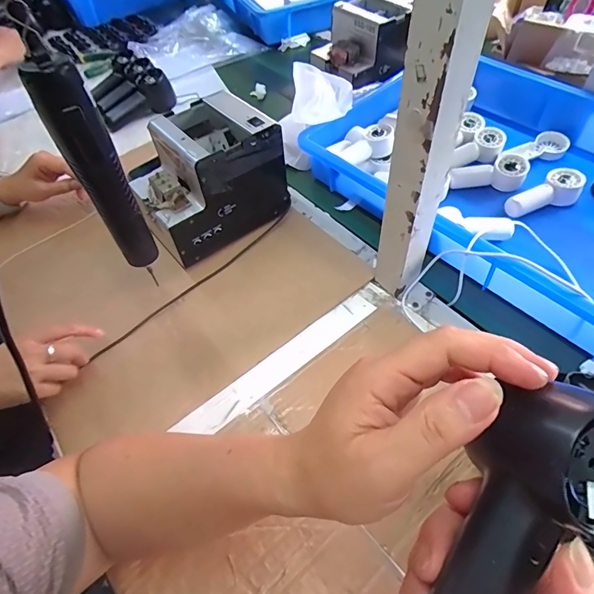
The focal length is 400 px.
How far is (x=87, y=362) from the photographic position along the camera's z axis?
47.3cm

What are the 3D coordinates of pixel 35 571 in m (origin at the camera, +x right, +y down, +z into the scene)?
(-0.158, 0.166, 0.244)

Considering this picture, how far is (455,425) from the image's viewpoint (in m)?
0.170

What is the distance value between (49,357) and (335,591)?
0.360m

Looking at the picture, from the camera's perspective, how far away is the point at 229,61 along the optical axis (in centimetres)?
101.8

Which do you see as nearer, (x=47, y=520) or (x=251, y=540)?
(x=47, y=520)

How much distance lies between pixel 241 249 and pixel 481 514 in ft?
1.477

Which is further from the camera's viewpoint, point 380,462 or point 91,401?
point 91,401

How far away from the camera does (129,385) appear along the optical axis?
1.548ft

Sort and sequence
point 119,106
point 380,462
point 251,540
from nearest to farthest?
point 380,462 < point 251,540 < point 119,106

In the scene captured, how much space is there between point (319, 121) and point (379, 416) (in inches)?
21.63

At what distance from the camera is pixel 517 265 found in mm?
449

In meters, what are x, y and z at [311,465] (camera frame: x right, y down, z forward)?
(0.007, 0.085, 0.205)

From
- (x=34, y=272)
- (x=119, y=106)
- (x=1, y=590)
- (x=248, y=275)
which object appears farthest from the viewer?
(x=119, y=106)

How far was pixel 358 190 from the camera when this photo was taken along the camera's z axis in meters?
0.629

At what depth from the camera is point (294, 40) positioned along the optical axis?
3.300 feet

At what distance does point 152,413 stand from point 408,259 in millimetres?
345

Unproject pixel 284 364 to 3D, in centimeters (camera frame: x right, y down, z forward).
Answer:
(-1.5, 7.7, 46.1)

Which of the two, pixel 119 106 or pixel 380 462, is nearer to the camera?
pixel 380 462

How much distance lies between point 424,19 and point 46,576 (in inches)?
17.56

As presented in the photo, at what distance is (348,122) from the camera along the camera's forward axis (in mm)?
659

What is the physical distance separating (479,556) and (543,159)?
2.124ft

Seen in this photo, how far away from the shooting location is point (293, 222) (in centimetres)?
60.3
